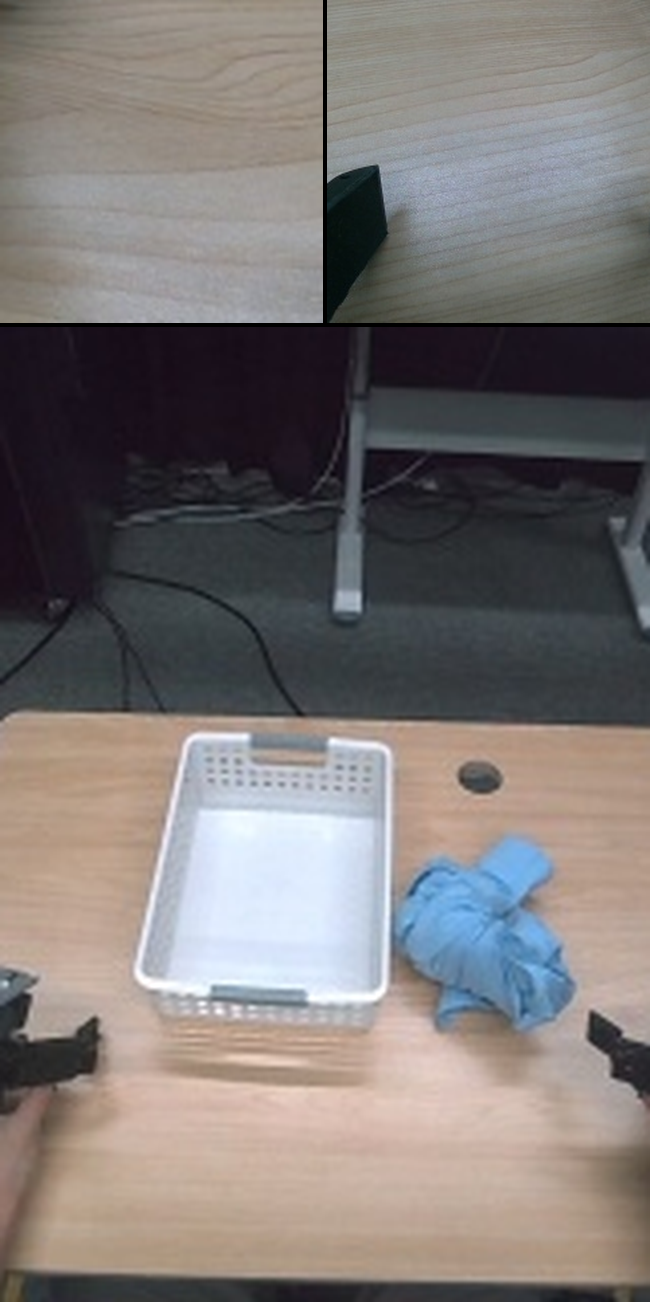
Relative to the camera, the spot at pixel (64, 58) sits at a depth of 0.21 m.
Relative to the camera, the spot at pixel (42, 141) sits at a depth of 0.19 m.
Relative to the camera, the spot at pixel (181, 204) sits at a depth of 0.17 m.
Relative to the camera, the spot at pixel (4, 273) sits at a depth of 0.16 m.
